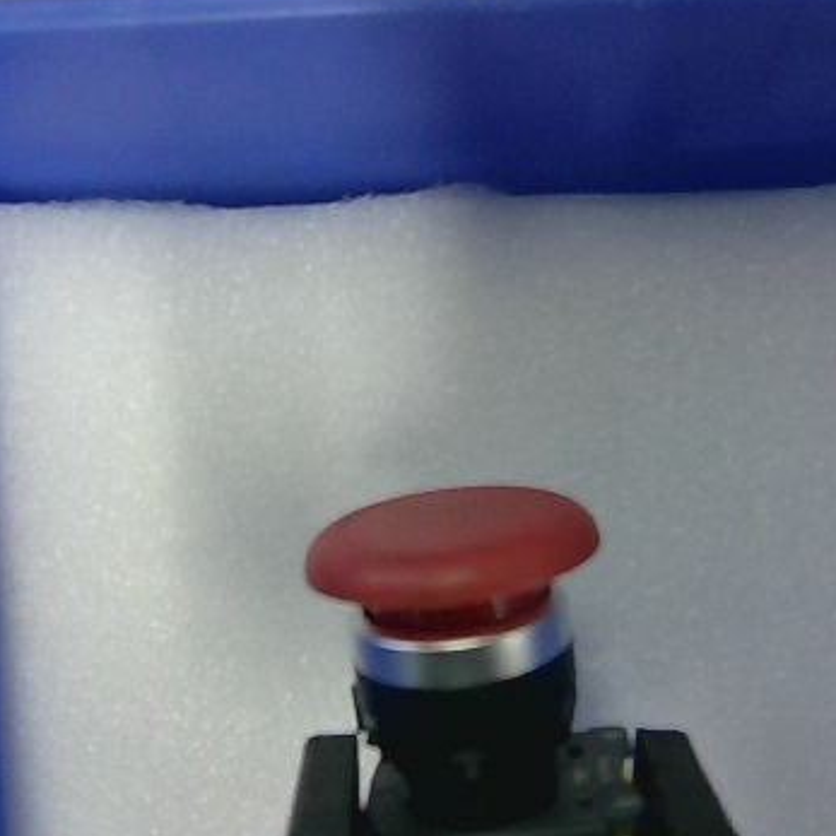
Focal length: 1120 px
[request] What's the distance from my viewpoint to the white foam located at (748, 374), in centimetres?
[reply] approximately 18.5 centimetres
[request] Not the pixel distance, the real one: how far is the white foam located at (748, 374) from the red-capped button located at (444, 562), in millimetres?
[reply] approximately 78 millimetres
